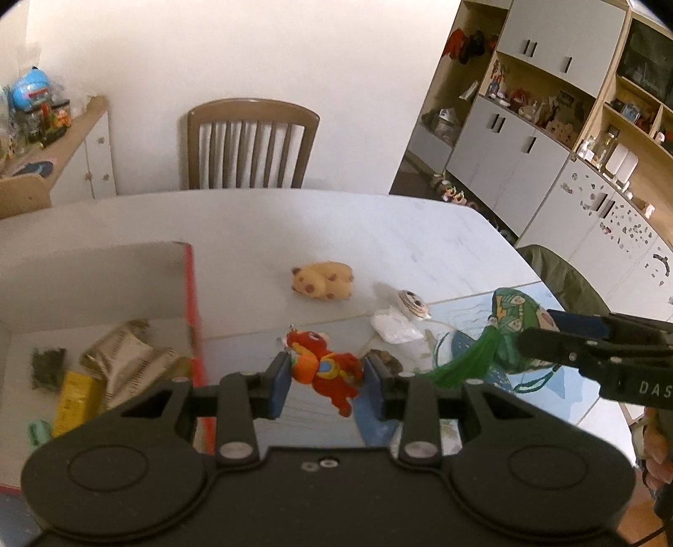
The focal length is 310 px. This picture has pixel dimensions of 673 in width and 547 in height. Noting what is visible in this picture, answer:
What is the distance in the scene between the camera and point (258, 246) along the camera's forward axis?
448mm

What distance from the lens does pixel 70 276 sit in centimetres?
23.4

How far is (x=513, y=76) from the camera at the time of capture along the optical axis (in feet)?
6.214

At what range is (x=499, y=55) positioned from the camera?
1755 mm

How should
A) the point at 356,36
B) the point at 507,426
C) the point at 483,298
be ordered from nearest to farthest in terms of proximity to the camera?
the point at 507,426
the point at 483,298
the point at 356,36

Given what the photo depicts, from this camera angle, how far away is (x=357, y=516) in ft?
0.137

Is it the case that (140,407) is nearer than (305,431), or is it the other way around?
(140,407)

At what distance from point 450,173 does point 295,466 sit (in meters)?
2.918

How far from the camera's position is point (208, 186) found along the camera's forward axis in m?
1.052

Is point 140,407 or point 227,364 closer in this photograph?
point 140,407

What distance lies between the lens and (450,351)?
399mm

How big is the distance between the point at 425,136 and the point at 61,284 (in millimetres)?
3116

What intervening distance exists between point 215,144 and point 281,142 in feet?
0.792

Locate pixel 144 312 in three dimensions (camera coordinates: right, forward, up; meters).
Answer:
(-0.206, 0.303, -0.027)

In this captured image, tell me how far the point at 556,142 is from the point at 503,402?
7.695ft

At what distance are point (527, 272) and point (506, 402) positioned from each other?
66.4 centimetres

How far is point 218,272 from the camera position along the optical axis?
15.58 inches

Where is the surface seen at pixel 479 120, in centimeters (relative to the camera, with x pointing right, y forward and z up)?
(122.6, 211.1, 136.4)

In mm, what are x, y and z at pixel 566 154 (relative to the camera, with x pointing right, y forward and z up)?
(1577, 1518, 888)

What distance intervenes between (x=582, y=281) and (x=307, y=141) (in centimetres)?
96.5

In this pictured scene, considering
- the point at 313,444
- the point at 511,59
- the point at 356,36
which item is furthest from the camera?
the point at 511,59

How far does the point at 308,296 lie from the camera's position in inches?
15.11

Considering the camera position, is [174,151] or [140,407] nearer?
[140,407]
